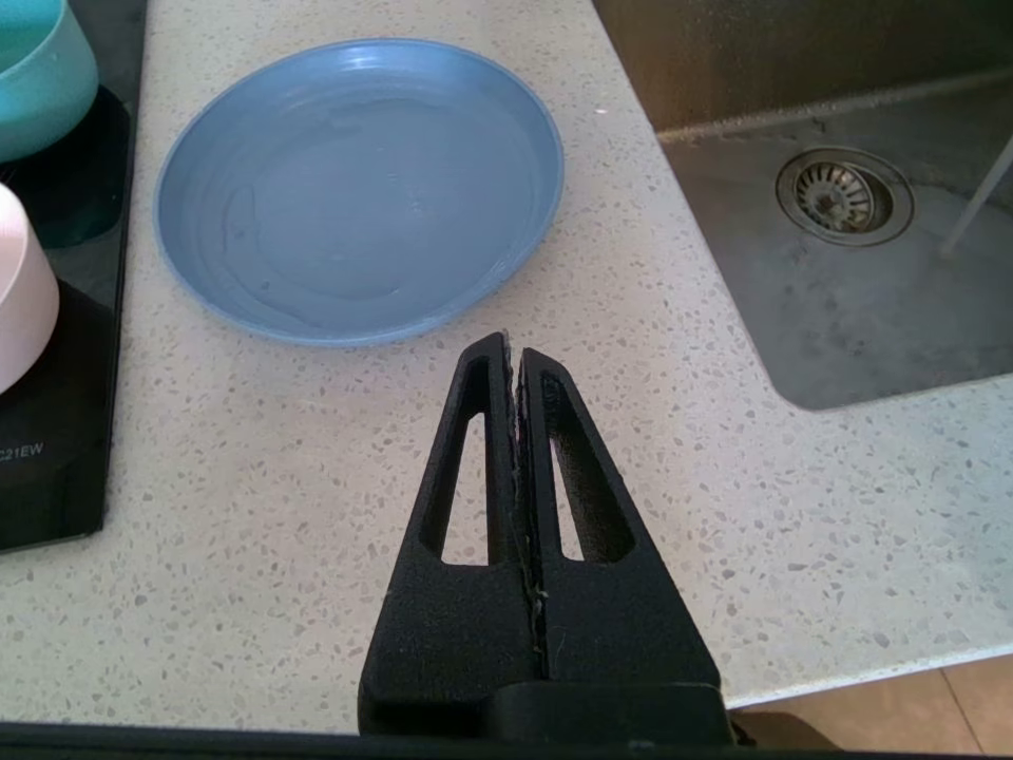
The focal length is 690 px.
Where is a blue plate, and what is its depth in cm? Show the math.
Pixel: (361, 177)
Endpoints: (155, 213), (563, 172)
Apparent span = sqrt((563 - 155)^2 + (213 - 172)^2) = 410 px
True span ≈ 19.5 cm
Depth = focal length * true span / apparent span = 690 * 19.5 / 410 = 32.8 cm
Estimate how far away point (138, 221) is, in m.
0.361
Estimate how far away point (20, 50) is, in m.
0.403
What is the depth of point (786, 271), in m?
0.592
